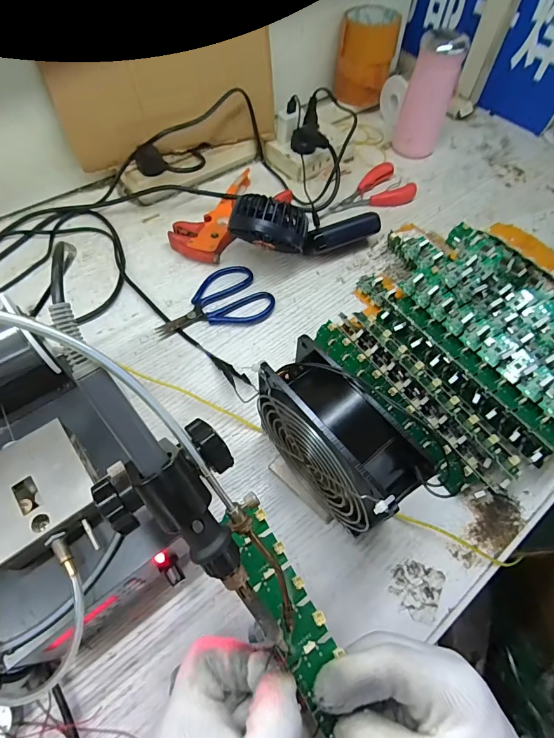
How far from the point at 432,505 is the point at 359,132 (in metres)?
0.553

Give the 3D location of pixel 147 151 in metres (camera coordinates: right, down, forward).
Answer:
(-0.159, -0.267, 0.479)

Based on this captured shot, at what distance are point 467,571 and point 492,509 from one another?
2.21 inches

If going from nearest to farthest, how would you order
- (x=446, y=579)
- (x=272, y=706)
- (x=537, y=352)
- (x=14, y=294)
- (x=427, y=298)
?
(x=272, y=706), (x=446, y=579), (x=537, y=352), (x=427, y=298), (x=14, y=294)

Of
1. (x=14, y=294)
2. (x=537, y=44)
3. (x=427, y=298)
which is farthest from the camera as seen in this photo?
(x=537, y=44)

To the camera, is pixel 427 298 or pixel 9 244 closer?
pixel 427 298

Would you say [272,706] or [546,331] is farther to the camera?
[546,331]

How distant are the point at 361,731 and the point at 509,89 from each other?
80.4cm

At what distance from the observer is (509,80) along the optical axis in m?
0.599

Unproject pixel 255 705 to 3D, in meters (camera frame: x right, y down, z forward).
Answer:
(-0.011, 0.165, 0.192)

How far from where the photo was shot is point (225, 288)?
0.447m

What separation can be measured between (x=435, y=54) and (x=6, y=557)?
0.664m

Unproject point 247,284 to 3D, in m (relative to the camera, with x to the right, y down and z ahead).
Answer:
(-0.034, -0.098, 0.450)

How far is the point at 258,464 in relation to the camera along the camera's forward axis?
1.131 feet

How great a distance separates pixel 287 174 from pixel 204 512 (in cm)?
49.7

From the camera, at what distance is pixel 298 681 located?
8.46 inches

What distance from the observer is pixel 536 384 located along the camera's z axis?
328mm

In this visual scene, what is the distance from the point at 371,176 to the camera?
0.530m

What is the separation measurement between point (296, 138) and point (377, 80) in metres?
0.190

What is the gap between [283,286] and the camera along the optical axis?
1.479ft

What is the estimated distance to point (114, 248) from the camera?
0.468 metres

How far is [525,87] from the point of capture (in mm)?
589

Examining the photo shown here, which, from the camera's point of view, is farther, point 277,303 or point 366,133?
point 366,133
